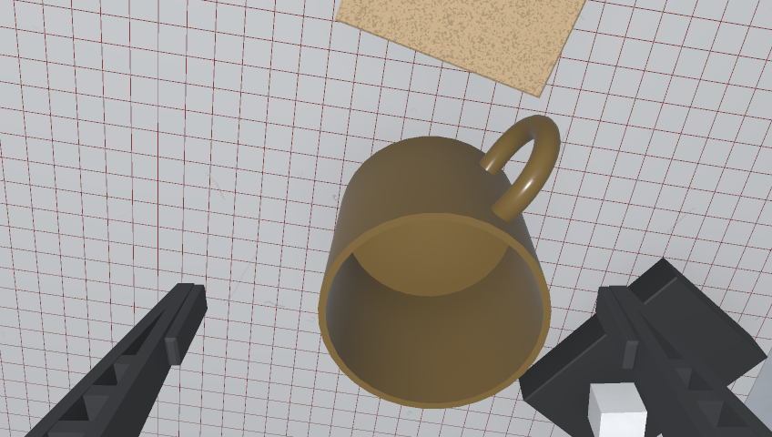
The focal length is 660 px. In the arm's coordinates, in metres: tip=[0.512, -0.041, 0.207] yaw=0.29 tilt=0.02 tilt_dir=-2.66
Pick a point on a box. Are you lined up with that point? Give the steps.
Box: at (598, 362)
Where the gripper would land: (407, 71)
Gap right in the image ~ 0.100 m
Gap up in the image ~ -0.146 m
Image right, in the arm's axes = (cos(yaw), sin(yaw)) = (cos(0.29), sin(0.29)) = (0.958, 0.286)
Image up, in the arm's axes = (-sin(yaw), cos(yaw)) = (-0.286, 0.958)
Move = gap right * image right + gap up * image up = 0.100 * (0.958, 0.286) + (-0.146) * (-0.286, 0.958) = (0.138, -0.111) m
New position = tip + move = (0.512, -0.041) + (0.138, -0.111) = (0.650, -0.152) m
Distance to move = sqrt(0.138**2 + (-0.111)**2) = 0.177 m
Lined up (within 0.02 m)? 0.177 >= 0.02, so no
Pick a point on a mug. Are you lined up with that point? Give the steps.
Mug: at (439, 277)
Where the gripper would land: (407, 71)
Gap right in the image ~ 0.017 m
Gap up in the image ~ -0.106 m
Image right, in the arm's axes = (cos(yaw), sin(yaw)) = (cos(0.29), sin(0.29)) = (0.958, 0.286)
Image up, in the arm's axes = (-sin(yaw), cos(yaw)) = (-0.286, 0.958)
Move = gap right * image right + gap up * image up = 0.017 * (0.958, 0.286) + (-0.106) * (-0.286, 0.958) = (0.047, -0.097) m
New position = tip + move = (0.512, -0.041) + (0.047, -0.097) = (0.559, -0.138) m
Distance to move = sqrt(0.047**2 + (-0.097)**2) = 0.108 m
Lined up (within 0.02 m)? 0.108 >= 0.02, so no
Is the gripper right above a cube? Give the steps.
Cube: at (616, 411)
Where the gripper would land: (407, 71)
Gap right in the image ~ 0.106 m
Gap up in the image ~ -0.159 m
Image right, in the arm's axes = (cos(yaw), sin(yaw)) = (cos(0.29), sin(0.29)) = (0.958, 0.286)
Image up, in the arm's axes = (-sin(yaw), cos(yaw)) = (-0.286, 0.958)
Move = gap right * image right + gap up * image up = 0.106 * (0.958, 0.286) + (-0.159) * (-0.286, 0.958) = (0.147, -0.122) m
New position = tip + move = (0.512, -0.041) + (0.147, -0.122) = (0.659, -0.163) m
Distance to move = sqrt(0.147**2 + (-0.122)**2) = 0.191 m
Lined up (within 0.02 m)? 0.191 >= 0.02, so no
